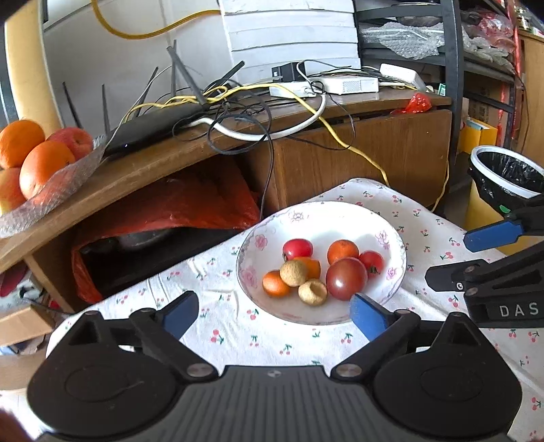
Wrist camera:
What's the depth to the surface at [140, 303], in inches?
10.6 in
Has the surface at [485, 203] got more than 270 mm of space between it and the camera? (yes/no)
yes
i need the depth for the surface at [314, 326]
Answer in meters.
0.194 m
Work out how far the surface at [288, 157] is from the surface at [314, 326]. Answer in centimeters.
23.5 cm
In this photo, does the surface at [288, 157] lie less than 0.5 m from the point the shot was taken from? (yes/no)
yes
